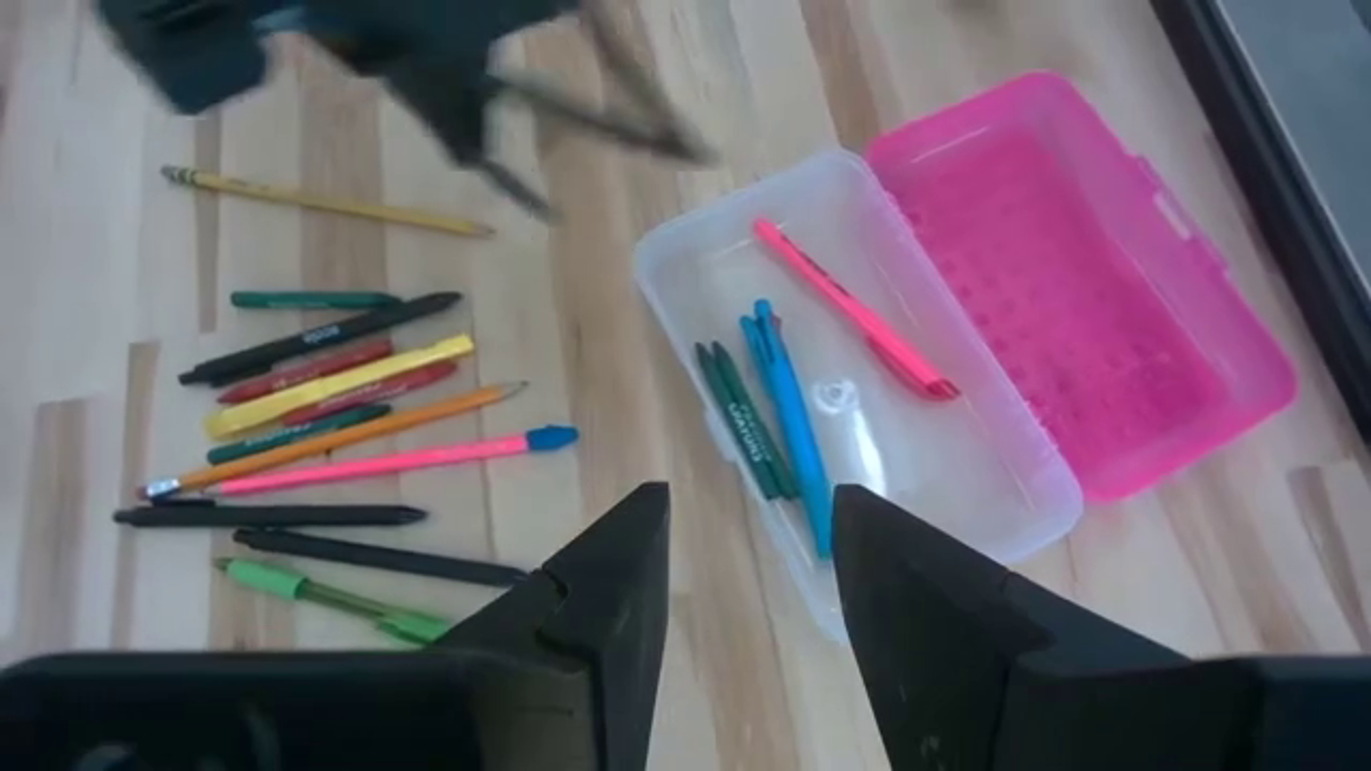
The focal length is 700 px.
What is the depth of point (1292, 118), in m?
0.403
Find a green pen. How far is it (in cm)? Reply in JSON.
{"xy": [416, 628], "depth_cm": 31.4}
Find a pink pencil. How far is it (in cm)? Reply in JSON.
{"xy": [545, 440], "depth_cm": 34.2}
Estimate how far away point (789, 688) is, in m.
0.316
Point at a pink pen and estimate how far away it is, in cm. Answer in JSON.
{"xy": [911, 367], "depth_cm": 34.8}
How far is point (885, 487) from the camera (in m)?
0.343
